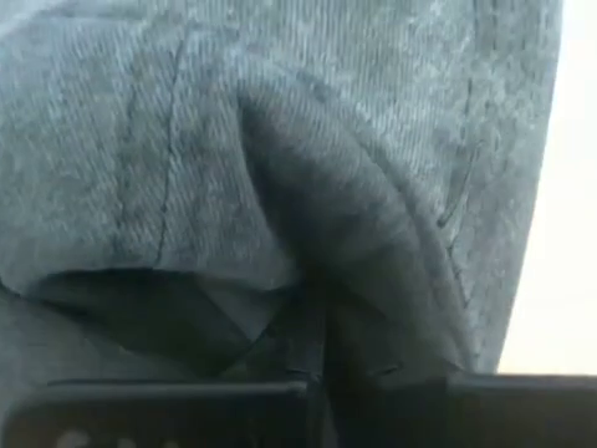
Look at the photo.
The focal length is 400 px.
excess range of the spot at 305,275 relative to the spot at 148,39 - 2.2 centimeters
depth order the spot at 184,75 vs the spot at 85,427 - farther - The spot at 184,75
the spot at 96,152 camera range - 7.7 centimeters
the spot at 586,132 vs the spot at 197,37 closest - The spot at 197,37
